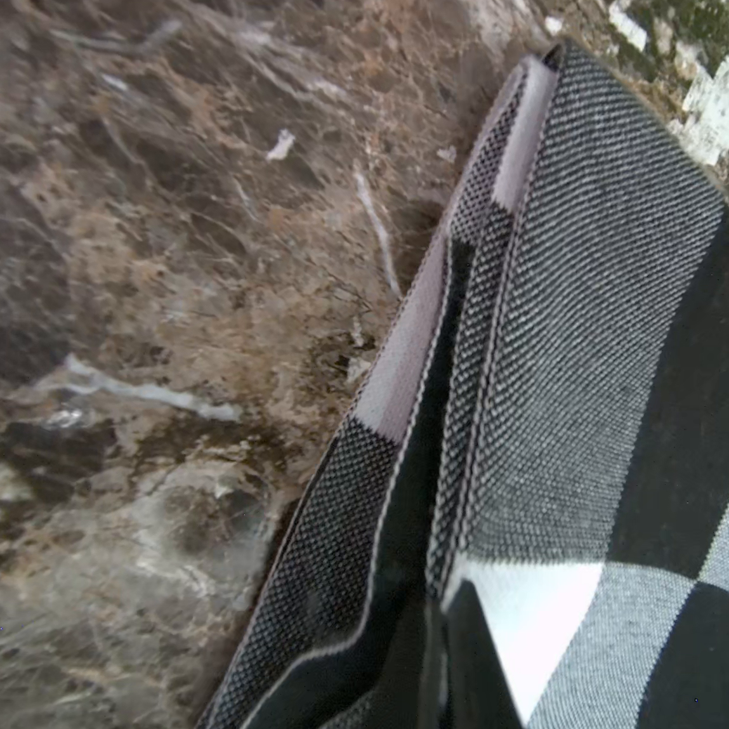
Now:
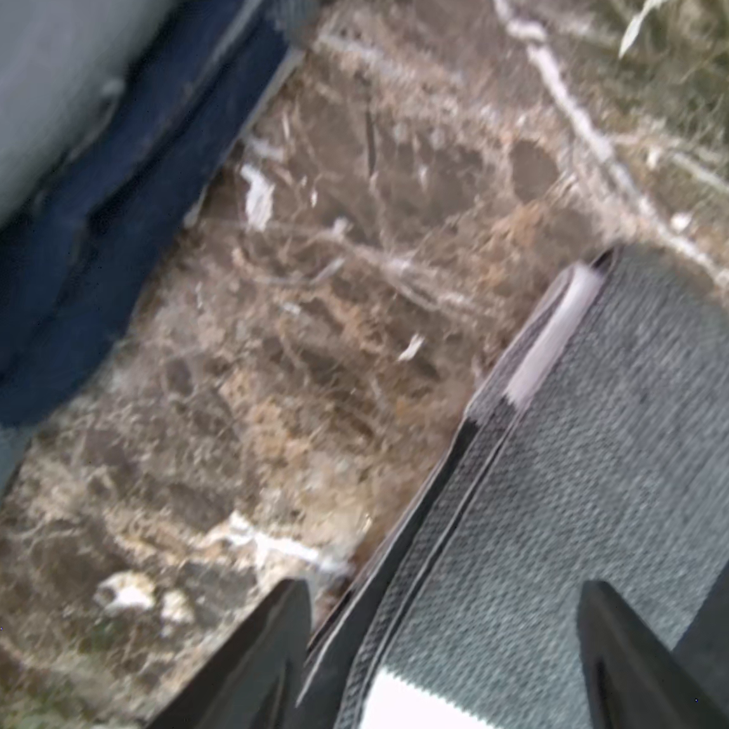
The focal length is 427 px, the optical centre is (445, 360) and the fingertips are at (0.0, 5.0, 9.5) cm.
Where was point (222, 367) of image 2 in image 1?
[20, 159]
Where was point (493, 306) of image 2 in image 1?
[372, 101]
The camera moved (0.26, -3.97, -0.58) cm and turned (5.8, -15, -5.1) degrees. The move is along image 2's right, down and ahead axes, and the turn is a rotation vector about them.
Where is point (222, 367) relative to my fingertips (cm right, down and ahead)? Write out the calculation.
Same point in image 1: (20, 159)
Lens distortion: small
With the camera's turn undone = (20, 159) rotated by (-5.8, 15, 5.1) degrees = (223, 215)
Disparity in y = 215 - 367 = -152 px
Pixels from centre = 215 - 360 = -145 px
Depth = (focal length * move down - pixels from centre * move ahead) / disparity = (427 * (-3.97) - (-145) * (-0.58)) / (-152) = (-1695.19 - 84.1) / (-152) = -1779.29 / (-152) = 11.7 cm
Right of the camera = (x - centre x) * depth / focal length = (222 - 445) * 11.7 / 427 = -6.1 cm
Down from the camera = (y - centre y) * depth / focal length = (367 - 360) * 11.7 / 427 = 0.2 cm
Offset = (right, down, depth) - fingertips = (-6.1, 0.2, 11.7) - (0.0, 5.0, 9.5) = (-6.1, -4.8, 2.2) cm
Is that point where the fingertips would close? no
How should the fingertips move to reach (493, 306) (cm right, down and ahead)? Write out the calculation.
Same point in image 1: (372, 101)
Lens distortion: small
With the camera's turn undone = (372, 101) rotated by (-5.8, 15, 5.1) degrees = (506, 157)
Disparity in y = 157 - 306 = -149 px
Pixels from centre = 157 - 360 = -203 px
Depth = (focal length * move down - pixels from centre * move ahead) / disparity = (427 * (-3.97) - (-203) * (-0.58)) / (-149) = (-1695.19 - 117.74) / (-149) = -1812.93 / (-149) = 12.2 cm
Right of the camera = (x - centre x) * depth / focal length = (493 - 445) * 12.2 / 427 = 1.4 cm
Down from the camera = (y - centre y) * depth / focal length = (306 - 360) * 12.2 / 427 = -1.5 cm
Offset = (right, down, depth) - fingertips = (1.4, -1.5, 12.2) - (0.0, 5.0, 9.5) = (1.4, -6.5, 2.7) cm
Is that point where the fingertips would close? no
